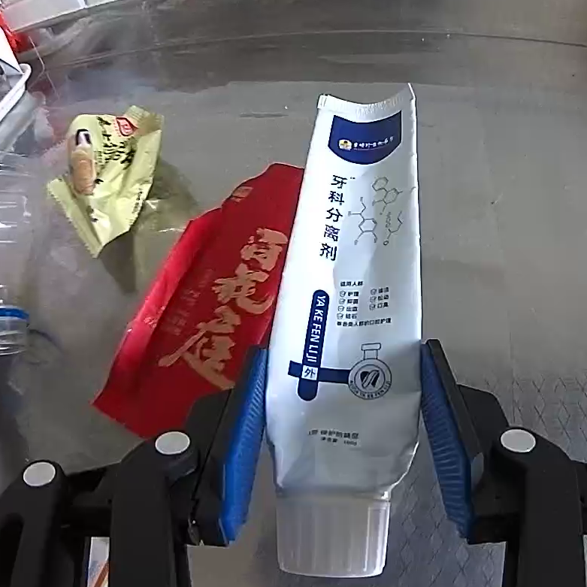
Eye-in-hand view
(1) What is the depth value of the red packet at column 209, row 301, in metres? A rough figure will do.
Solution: ~0.18 metres
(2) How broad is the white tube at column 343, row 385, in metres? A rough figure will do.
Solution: ~0.04 metres
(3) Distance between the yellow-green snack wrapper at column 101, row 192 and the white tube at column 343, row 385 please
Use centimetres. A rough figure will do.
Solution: ~16 centimetres
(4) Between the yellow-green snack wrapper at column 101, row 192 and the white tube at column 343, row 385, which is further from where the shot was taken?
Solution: the yellow-green snack wrapper
